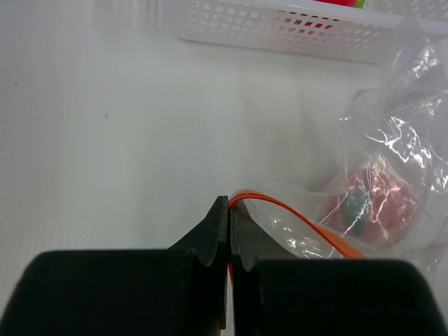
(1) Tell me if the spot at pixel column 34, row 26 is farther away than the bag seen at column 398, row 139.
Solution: No.
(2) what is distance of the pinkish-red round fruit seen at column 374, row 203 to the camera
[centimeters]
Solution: 31.6
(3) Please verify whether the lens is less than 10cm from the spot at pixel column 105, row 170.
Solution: No.
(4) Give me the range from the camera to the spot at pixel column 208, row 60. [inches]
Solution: 11.9
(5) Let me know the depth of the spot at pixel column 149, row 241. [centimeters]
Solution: 24.5
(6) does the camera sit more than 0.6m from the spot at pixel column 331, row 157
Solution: No.
